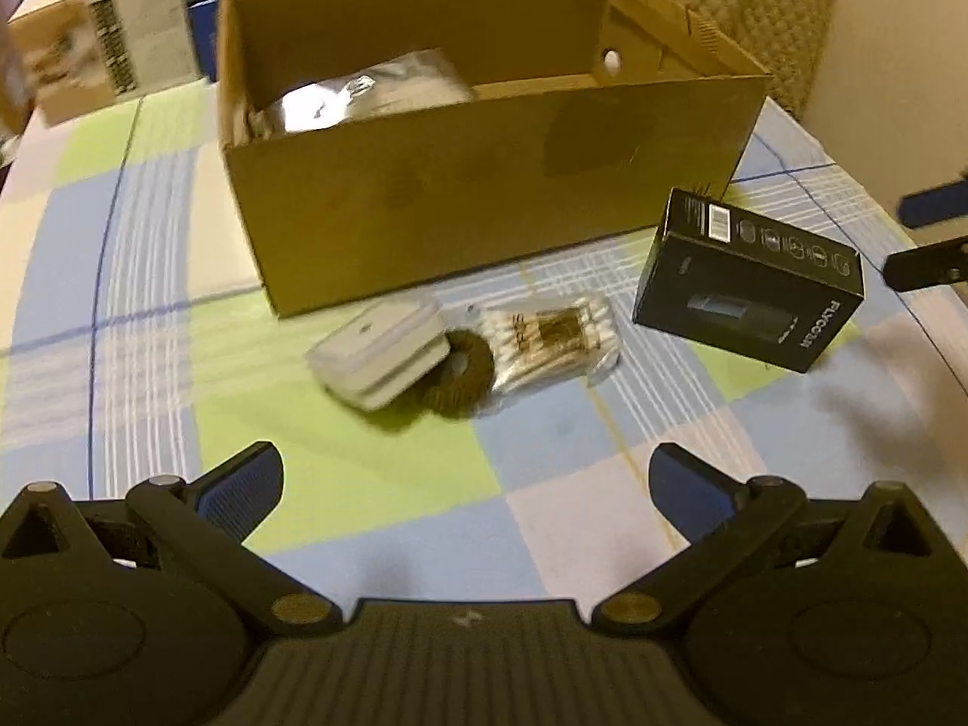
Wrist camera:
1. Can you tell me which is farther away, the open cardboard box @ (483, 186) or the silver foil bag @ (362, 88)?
the silver foil bag
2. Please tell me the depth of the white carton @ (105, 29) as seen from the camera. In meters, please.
about 0.402 m
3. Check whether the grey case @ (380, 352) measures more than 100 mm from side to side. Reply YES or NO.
NO
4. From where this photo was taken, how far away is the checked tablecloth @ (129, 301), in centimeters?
about 33.1 cm
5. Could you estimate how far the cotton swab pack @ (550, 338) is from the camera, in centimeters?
about 30.9 cm
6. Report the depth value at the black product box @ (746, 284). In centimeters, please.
about 28.8 cm
